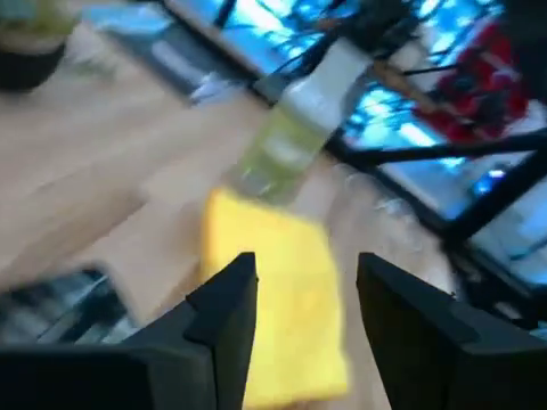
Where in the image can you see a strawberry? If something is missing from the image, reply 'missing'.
missing
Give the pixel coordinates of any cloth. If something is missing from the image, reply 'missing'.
column 279, row 286
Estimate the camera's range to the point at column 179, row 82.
55.9 cm
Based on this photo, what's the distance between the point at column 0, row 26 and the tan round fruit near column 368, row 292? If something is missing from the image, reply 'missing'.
missing
